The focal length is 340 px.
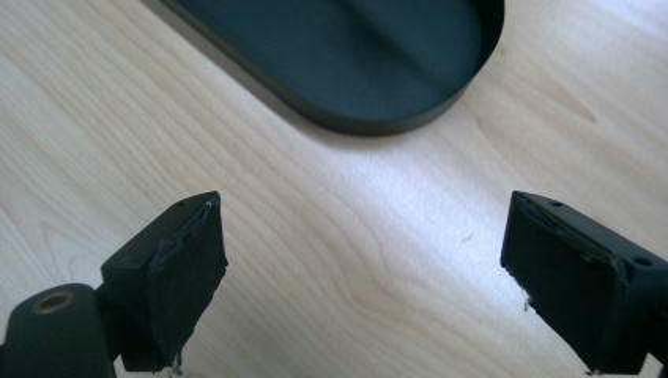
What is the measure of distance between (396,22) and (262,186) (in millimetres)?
142

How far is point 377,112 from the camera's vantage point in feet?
0.720

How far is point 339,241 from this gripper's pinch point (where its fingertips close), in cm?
9.6

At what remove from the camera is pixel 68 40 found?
0.233m

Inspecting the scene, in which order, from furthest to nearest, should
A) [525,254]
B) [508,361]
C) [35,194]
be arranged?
[35,194], [508,361], [525,254]

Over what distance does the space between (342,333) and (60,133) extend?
0.219 meters

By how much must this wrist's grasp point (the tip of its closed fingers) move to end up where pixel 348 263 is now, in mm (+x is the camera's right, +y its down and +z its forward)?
(0, 38, 90)

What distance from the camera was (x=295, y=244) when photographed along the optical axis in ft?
0.673

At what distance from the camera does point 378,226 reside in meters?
0.206

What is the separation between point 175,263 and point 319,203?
14.3cm

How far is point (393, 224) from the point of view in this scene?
0.677ft

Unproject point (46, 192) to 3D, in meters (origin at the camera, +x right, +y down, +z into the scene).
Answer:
(-0.180, 0.003, 0.214)

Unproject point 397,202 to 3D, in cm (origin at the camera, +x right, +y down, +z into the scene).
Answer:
(3.9, 0.8, 20.9)

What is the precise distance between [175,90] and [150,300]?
198 millimetres

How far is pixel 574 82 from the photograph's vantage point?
0.729 feet

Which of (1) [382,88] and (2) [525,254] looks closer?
(2) [525,254]

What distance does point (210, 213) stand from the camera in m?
0.084

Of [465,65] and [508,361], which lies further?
[465,65]

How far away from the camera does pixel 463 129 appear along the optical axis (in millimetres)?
217

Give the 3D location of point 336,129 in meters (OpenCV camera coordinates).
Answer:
(0.002, -0.037, 0.216)

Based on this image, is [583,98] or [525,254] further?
[583,98]

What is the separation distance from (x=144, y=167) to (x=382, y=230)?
0.505 feet

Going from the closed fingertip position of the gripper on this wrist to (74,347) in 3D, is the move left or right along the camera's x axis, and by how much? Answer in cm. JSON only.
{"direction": "left", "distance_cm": 4.8}

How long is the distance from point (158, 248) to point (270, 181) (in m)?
0.147

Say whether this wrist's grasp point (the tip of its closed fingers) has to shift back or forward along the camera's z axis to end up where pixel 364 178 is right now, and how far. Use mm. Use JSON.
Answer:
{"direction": "forward", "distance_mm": 100}

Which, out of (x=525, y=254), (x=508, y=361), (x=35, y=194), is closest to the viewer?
(x=525, y=254)

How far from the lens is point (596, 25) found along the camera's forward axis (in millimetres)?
230
